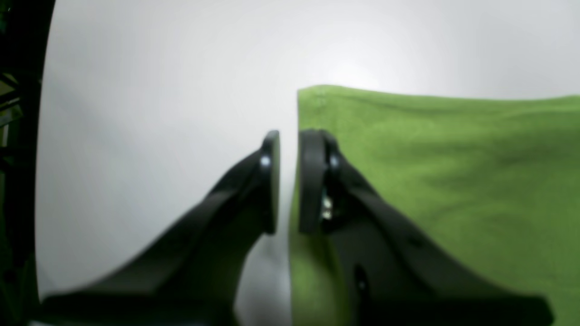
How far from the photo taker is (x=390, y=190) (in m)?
0.15

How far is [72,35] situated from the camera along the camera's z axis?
22.4 cm

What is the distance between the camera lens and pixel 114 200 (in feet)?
0.64

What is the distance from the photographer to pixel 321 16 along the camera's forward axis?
0.17 metres

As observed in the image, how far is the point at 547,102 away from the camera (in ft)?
0.43

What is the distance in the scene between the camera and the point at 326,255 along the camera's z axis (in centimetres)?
14.9

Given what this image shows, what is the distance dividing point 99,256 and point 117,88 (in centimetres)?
13.7

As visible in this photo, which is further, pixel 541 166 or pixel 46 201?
pixel 46 201

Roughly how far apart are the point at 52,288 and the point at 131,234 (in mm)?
91

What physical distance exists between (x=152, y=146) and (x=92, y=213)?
76 millimetres

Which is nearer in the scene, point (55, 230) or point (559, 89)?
point (559, 89)

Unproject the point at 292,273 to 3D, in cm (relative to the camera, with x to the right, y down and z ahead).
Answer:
(-0.1, 6.7, 15.3)

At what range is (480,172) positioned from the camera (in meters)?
0.14

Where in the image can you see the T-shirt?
[452,181]

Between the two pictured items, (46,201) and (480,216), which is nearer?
(480,216)

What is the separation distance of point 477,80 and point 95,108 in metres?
0.28

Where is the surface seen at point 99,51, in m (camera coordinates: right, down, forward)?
(-0.172, -0.100, 0.214)

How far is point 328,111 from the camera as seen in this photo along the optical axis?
158mm
